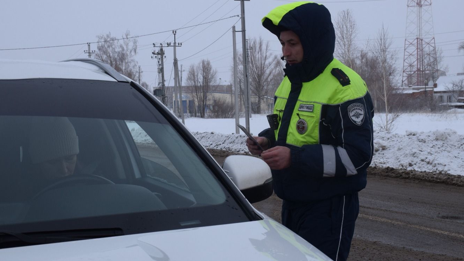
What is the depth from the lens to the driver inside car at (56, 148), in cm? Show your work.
Edges: (53, 117), (53, 179)
Real size across the view ≈ 24.5 cm
Apparent size = 179 - 117 = 62 px
Focal length ≈ 510 px
Depth = focal length * real size / apparent size = 510 * 24.5 / 62 = 201.5 cm
